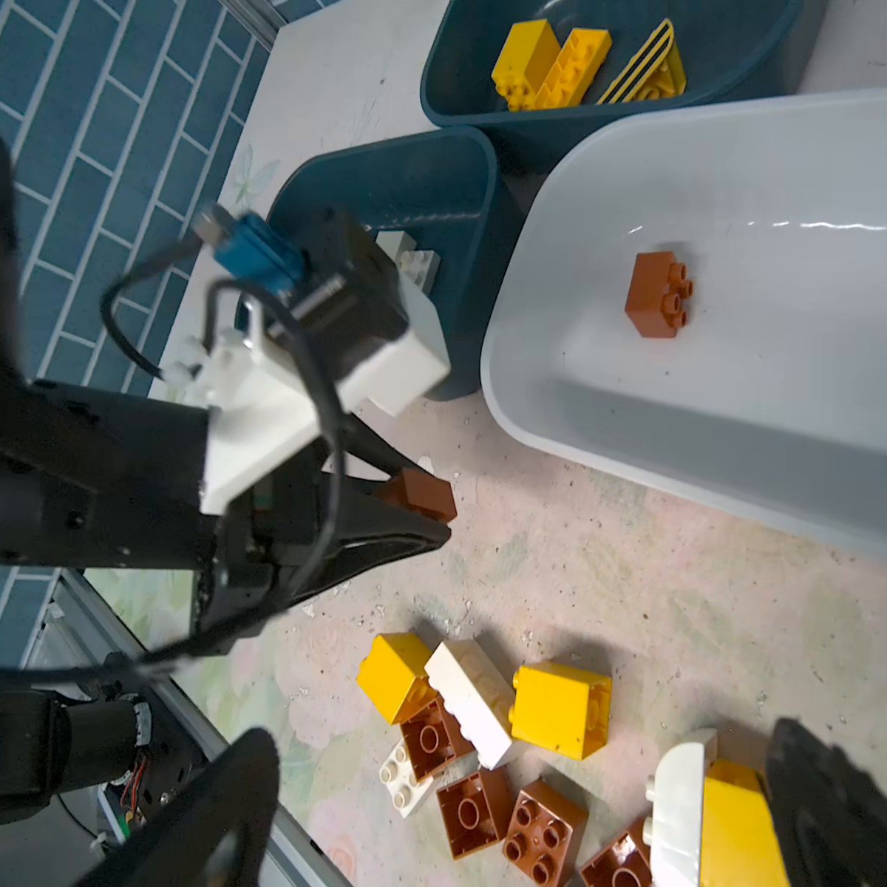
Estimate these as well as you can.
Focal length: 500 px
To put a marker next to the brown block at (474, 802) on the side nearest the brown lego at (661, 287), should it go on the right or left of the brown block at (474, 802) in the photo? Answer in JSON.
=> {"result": "right"}
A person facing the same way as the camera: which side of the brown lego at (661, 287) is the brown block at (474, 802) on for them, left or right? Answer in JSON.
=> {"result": "left"}
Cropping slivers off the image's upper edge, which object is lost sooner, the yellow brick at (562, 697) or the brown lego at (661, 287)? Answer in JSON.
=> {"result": "the brown lego"}
